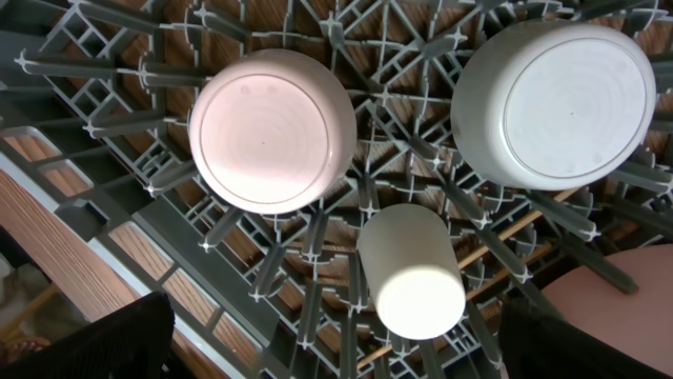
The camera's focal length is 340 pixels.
Which way is the white cup at (405, 248) from the fingertips, left or right, and how far? Answer in centimetres.

right by 4.5 centimetres

tcp to the white cup at (405, 248) along the approach axis, how far
Answer in centimetres.

11.5 centimetres

